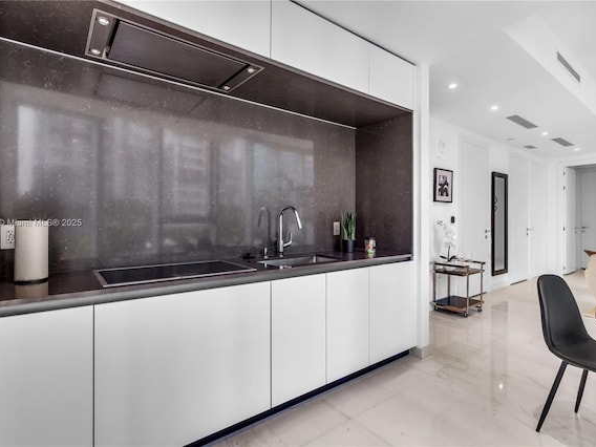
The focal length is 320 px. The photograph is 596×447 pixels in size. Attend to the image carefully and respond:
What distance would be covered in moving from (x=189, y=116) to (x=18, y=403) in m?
1.70

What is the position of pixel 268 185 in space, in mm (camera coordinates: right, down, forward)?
(-239, -301, 2515)

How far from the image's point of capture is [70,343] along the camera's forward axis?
118 cm

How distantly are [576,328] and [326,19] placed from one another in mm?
2425

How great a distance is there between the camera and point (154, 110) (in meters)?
1.96

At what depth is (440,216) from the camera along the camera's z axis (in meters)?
4.31

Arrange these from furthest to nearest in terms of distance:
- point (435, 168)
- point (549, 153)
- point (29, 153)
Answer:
point (549, 153) > point (435, 168) > point (29, 153)

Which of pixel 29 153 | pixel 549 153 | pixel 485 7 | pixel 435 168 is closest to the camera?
pixel 29 153

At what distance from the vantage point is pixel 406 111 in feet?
8.71

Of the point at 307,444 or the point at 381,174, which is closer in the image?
the point at 307,444

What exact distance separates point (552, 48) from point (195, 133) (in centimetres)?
326

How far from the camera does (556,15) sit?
9.08ft

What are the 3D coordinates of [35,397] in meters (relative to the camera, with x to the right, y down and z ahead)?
(-0.96, 0.64, 1.13)

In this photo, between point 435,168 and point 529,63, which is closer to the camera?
point 529,63

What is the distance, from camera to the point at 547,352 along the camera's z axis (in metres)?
2.89

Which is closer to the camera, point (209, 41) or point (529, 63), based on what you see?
point (209, 41)

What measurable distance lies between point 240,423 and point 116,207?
1406 millimetres

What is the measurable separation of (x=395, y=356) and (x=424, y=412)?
0.67 m

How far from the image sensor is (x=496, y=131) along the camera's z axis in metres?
4.85

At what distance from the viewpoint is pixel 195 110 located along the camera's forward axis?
6.96 feet

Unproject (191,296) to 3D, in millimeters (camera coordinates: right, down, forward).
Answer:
(-500, 341, 1477)

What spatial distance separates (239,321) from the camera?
1.64 m

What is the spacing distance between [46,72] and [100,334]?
4.58ft
